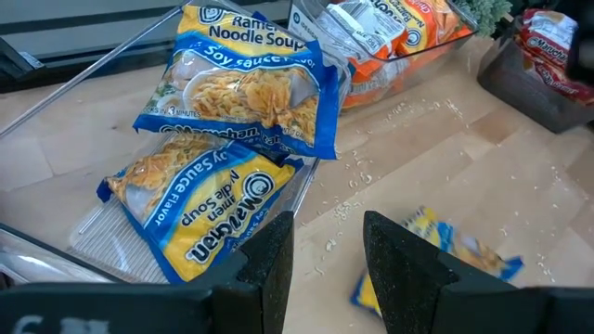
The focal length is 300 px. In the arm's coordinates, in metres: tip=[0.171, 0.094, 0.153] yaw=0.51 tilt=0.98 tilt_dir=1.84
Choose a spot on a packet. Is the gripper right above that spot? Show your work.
Packet: pixel (246, 91)
Going straight down, the gripper lands at: (245, 303)
Gap right in the picture ~ -0.032 m
Gap up in the picture ~ 0.100 m
Picture right, in the arm's axes = (cos(yaw), sin(yaw)) = (cos(0.51), sin(0.51)) = (0.873, 0.488)
Picture up, in the arm's axes = (-sin(yaw), cos(yaw)) = (-0.488, 0.873)
Move = gap right * picture right + gap up * picture up = -0.032 * (0.873, 0.488) + 0.100 * (-0.488, 0.873) = (-0.077, 0.072) m
Goal = tip + move = (0.171, 0.094) + (-0.077, 0.072) = (0.094, 0.166) m
Distance to move = sqrt((-0.077)**2 + 0.072**2) = 0.105 m
Lined up (within 0.02 m)? 0.105 >= 0.02, so no
